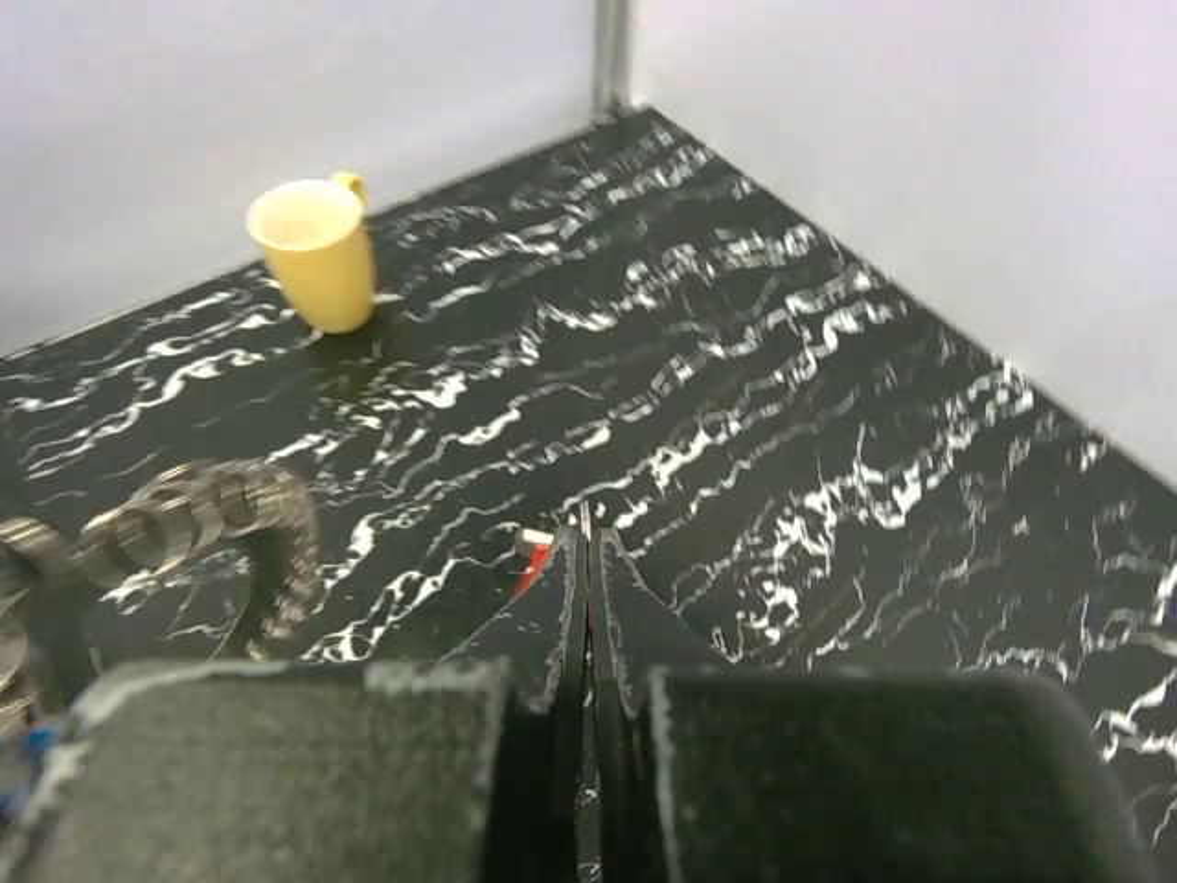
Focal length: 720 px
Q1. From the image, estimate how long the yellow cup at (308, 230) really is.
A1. Roughly 4.7 inches

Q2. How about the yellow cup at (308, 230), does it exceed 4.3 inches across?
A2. Nope

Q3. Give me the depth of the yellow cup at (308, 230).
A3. Roughly 22.1 inches

